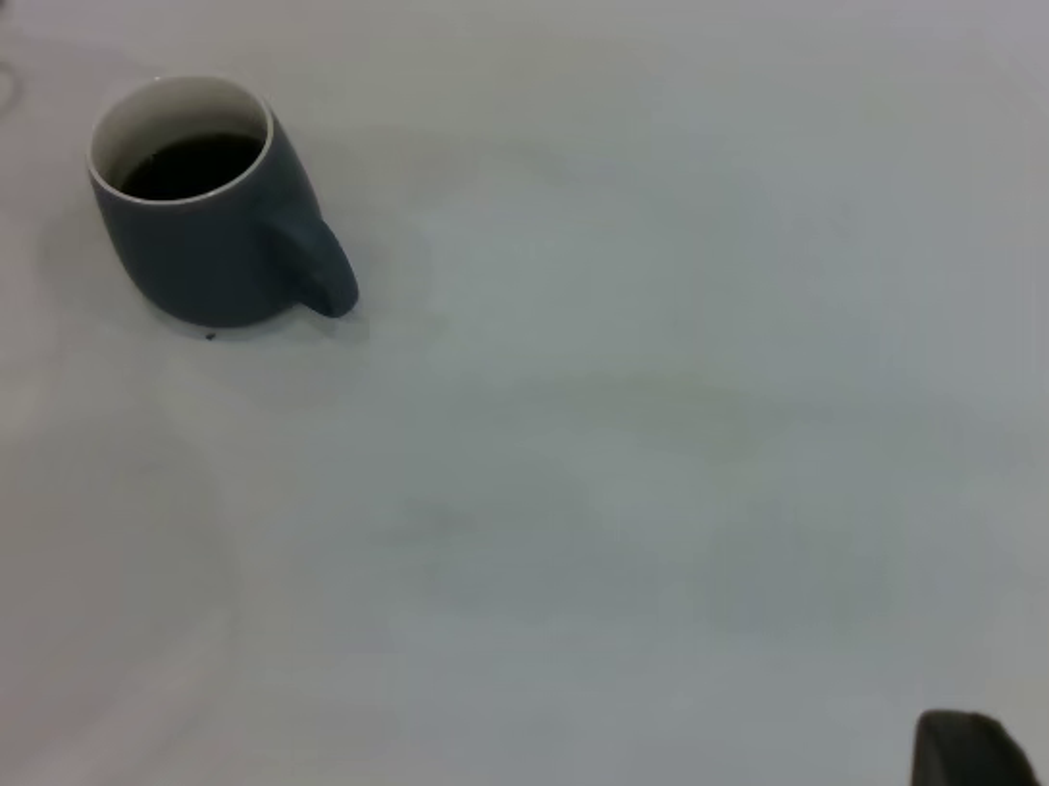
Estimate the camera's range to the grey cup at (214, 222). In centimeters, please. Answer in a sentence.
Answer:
Along the camera's viewing axis, the grey cup at (214, 222) is 52.1 centimeters out.
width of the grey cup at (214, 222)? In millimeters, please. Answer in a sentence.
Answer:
The width of the grey cup at (214, 222) is 96 millimeters.
